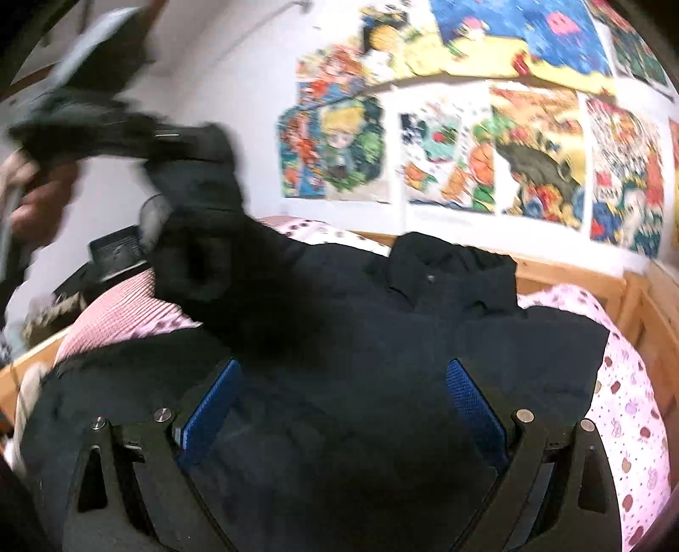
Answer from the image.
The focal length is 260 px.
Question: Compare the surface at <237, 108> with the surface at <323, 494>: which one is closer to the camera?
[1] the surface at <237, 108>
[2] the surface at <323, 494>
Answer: 2

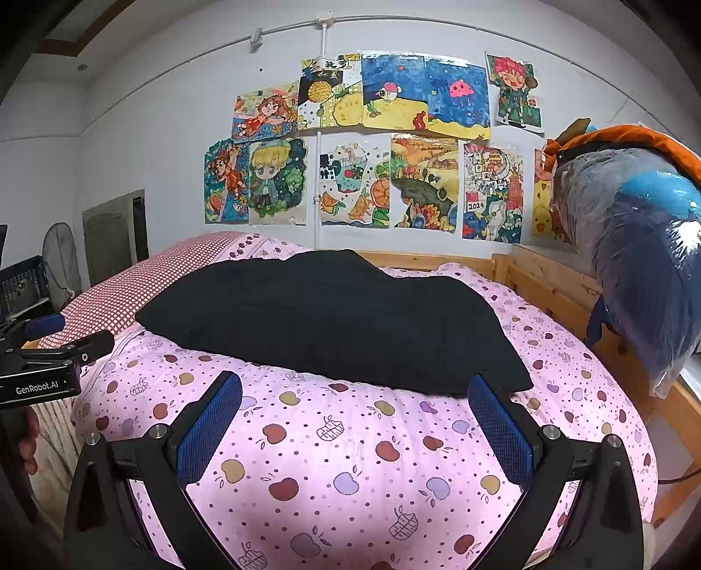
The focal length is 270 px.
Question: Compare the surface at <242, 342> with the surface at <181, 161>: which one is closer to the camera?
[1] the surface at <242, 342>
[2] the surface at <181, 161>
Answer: 1

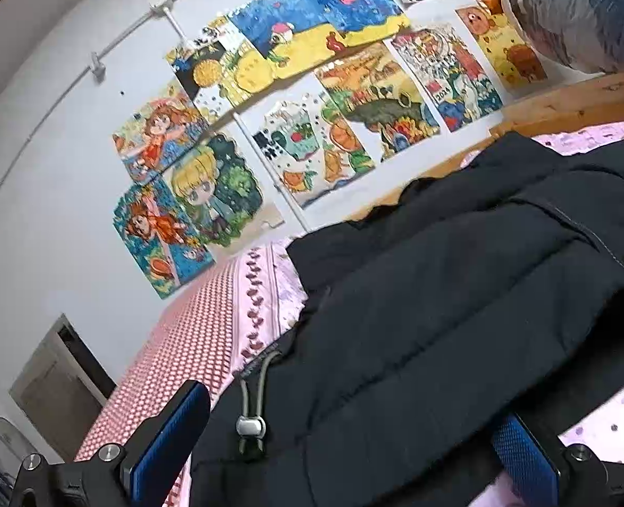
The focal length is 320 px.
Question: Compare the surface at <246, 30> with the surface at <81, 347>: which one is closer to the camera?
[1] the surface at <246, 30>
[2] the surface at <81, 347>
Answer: 1

